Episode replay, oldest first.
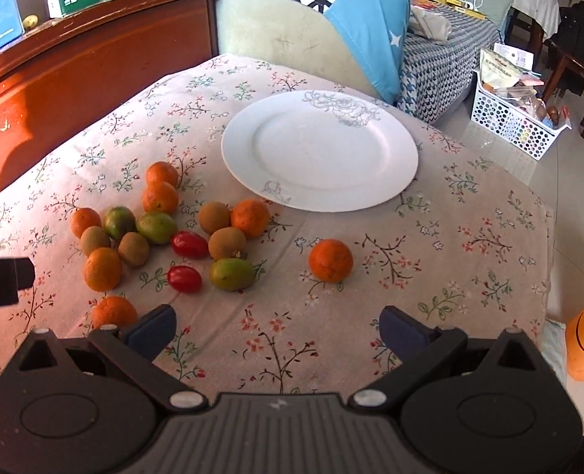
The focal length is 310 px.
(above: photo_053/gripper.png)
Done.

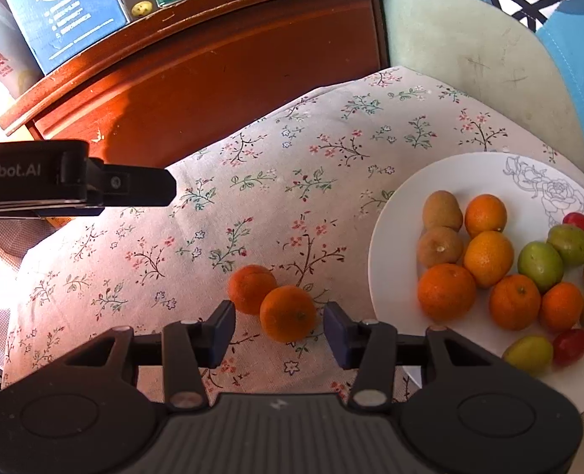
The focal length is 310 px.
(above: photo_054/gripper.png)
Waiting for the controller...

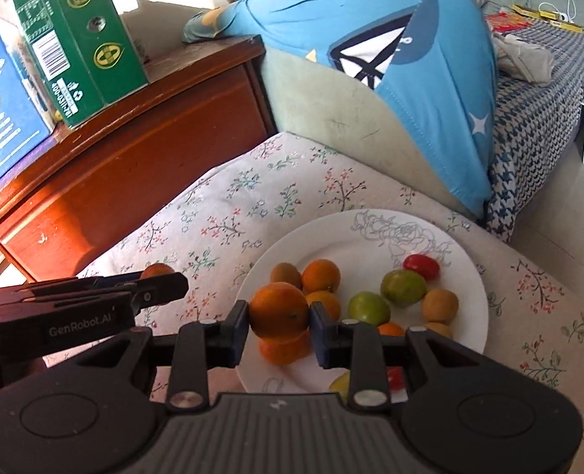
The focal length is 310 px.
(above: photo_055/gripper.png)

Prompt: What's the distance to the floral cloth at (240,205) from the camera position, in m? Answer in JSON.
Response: {"answer_m": 0.370}

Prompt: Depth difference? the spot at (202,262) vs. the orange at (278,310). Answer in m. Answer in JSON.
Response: {"answer_m": 0.207}

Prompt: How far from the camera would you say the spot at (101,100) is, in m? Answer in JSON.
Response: {"answer_m": 0.284}

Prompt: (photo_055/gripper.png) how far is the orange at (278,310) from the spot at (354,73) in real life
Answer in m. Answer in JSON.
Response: {"answer_m": 0.248}

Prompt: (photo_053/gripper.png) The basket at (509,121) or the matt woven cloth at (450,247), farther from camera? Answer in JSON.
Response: {"answer": "basket"}

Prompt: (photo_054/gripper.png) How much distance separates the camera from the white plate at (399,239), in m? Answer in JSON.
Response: {"answer_m": 0.192}

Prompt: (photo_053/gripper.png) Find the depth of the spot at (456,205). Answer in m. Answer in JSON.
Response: {"answer_m": 0.280}

